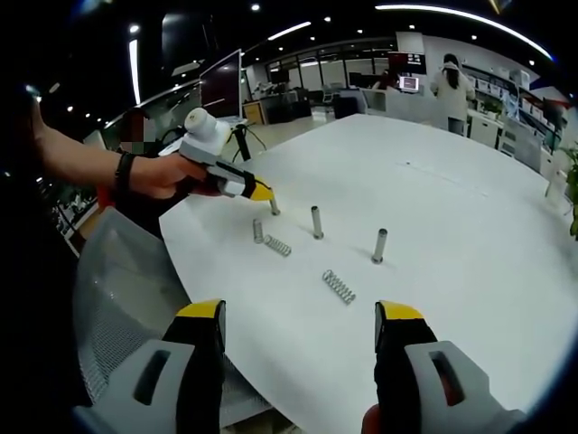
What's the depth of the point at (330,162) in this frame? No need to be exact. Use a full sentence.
Relative to the camera, the point at (330,162) sits at a depth of 52cm.
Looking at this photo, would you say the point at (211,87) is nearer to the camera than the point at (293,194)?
No.
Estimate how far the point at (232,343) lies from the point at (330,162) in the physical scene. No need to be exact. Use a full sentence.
Measured point to point, the point at (330,162) and the point at (232,343) are 49cm apart.
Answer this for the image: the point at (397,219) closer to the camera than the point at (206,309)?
No.
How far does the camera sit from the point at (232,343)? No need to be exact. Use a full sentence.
The estimated depth of the point at (232,343) from the camera is 20cm.
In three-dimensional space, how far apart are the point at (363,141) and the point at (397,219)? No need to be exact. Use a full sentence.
The distance of the point at (363,141) from the point at (397,219) is about 43cm.
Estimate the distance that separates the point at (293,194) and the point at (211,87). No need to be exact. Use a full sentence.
The direct distance between the point at (293,194) and the point at (211,87) works out to 56cm.
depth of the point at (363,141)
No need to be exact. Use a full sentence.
From the lens, the point at (363,141) is about 62cm away.
